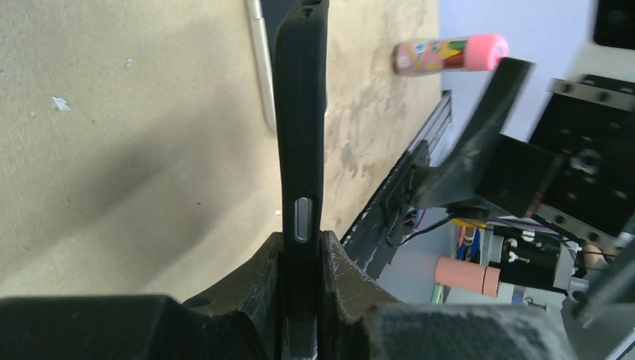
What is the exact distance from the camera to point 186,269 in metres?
0.203

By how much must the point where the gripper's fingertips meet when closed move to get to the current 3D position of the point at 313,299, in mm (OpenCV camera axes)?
(5, 14, -41)

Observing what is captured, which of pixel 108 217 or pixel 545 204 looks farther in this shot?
pixel 545 204

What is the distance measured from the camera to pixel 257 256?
107mm

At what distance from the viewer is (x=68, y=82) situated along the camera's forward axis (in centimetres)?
14.0

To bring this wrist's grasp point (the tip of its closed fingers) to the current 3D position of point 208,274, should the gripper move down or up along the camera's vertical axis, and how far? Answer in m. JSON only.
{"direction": "down", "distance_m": 0.037}

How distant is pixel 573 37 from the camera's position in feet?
1.749

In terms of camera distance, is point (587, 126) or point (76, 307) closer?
point (76, 307)

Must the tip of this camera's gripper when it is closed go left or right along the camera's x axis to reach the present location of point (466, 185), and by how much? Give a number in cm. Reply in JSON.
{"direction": "right", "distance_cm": 11.1}

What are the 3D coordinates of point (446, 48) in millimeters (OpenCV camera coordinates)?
(154, -167, 396)

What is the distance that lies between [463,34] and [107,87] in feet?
2.103

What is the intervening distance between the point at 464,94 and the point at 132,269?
0.695 m

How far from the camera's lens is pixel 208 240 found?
21.4 centimetres

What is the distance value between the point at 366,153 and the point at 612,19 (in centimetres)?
25.3

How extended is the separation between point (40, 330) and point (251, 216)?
0.710 feet

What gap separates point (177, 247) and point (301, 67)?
0.158 meters

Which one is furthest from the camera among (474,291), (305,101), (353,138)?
(474,291)

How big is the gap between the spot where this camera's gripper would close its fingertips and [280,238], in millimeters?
21

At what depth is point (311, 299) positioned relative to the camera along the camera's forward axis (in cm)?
10.7

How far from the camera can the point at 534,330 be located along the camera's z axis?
3.1 centimetres

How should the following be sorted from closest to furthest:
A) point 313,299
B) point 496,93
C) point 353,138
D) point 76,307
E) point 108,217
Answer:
point 76,307, point 313,299, point 108,217, point 496,93, point 353,138

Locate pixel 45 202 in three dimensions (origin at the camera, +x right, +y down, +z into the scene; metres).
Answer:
(-0.120, 0.008, 0.138)

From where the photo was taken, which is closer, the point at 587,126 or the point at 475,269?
the point at 587,126

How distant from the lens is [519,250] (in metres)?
1.360

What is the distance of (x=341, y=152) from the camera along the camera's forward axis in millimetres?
349

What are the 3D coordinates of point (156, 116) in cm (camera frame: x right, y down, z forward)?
(-9.1, -3.6, 17.5)

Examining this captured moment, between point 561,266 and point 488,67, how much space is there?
2.093ft
